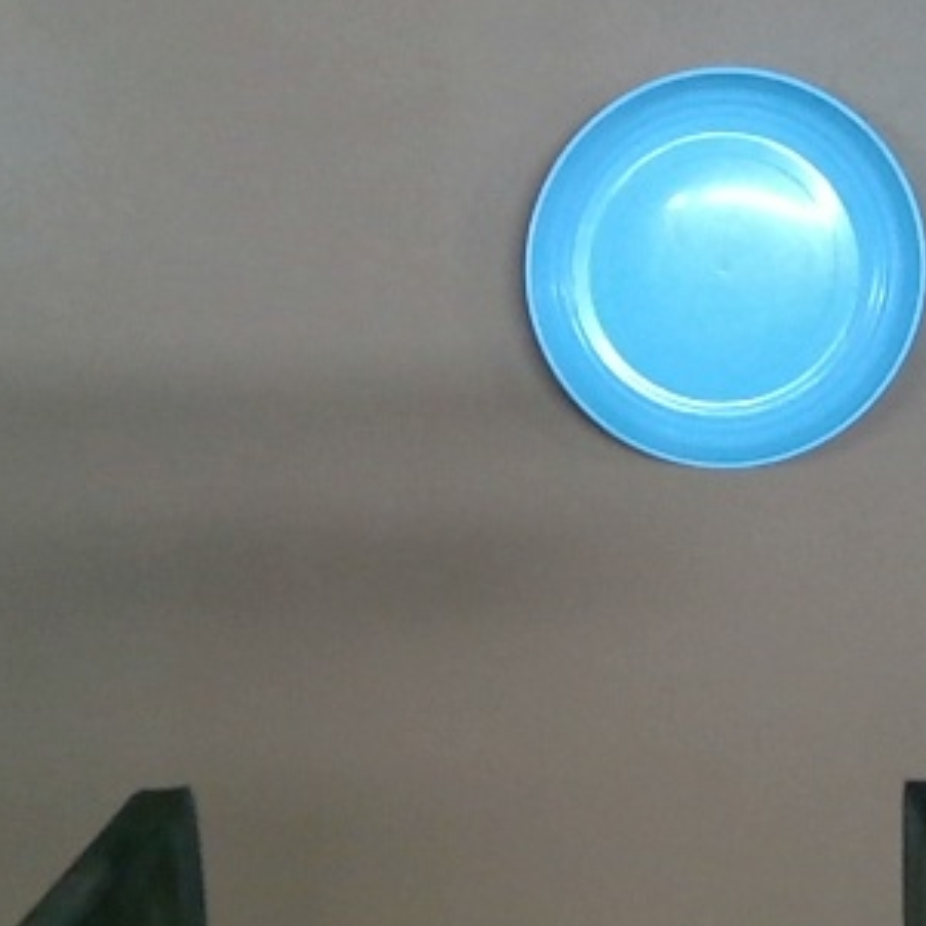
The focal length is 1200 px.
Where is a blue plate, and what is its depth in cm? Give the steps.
Pixel: (727, 247)
Edge pixels: (527, 267), (924, 267)
Span in the image = 924 − 527 = 397 px
Actual span ≈ 19.6 cm
Depth = focal length × actual span / span in the image = 1200 × 19.6 / 397 = 59.2 cm
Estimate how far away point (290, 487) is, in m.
0.621
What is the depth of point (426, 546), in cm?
62.4
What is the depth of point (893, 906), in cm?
64.4
